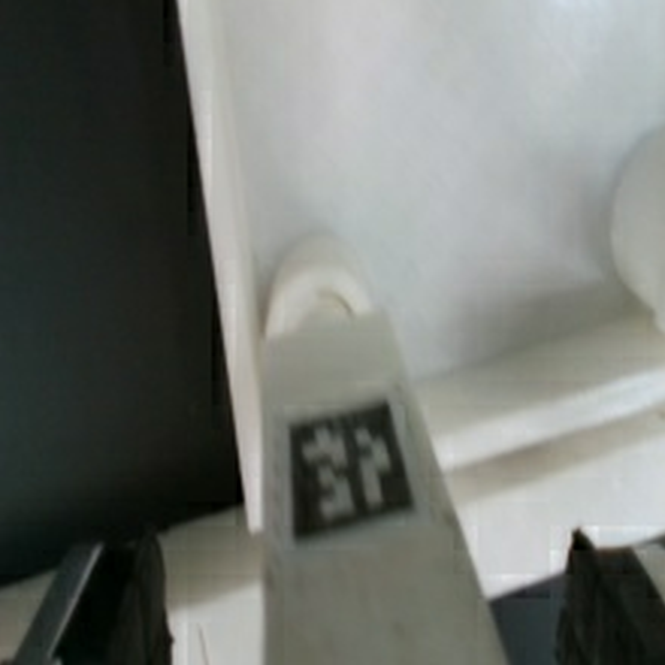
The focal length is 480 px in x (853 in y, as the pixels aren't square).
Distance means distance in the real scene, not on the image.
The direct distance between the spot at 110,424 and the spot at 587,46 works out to 170 millimeters.
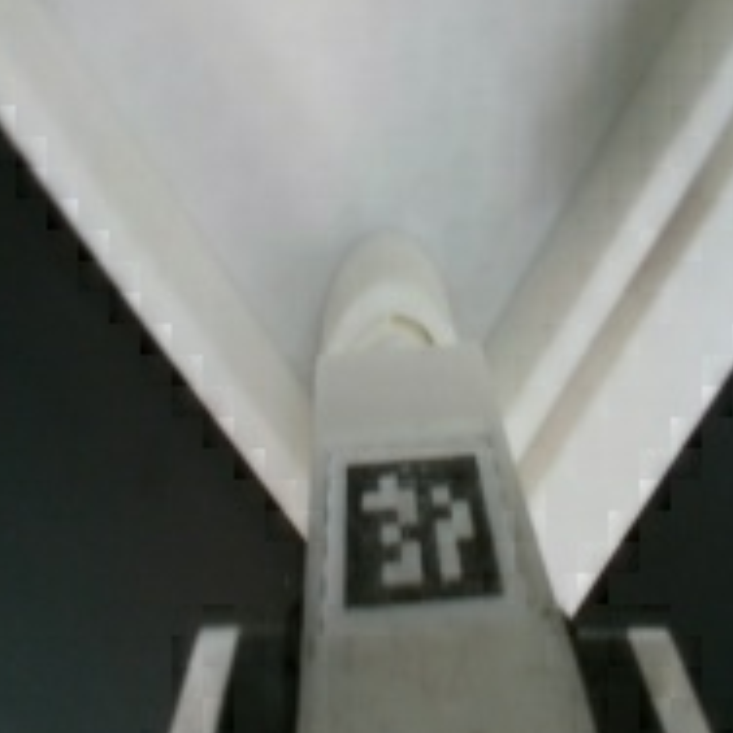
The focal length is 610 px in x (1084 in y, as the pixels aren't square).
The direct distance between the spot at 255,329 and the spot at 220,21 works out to 41 millimeters.
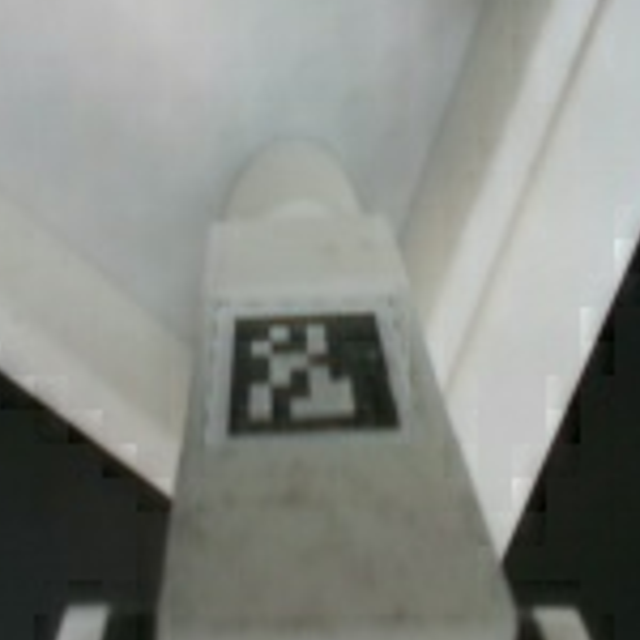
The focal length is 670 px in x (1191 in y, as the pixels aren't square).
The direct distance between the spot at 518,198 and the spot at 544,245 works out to 7 millimeters.
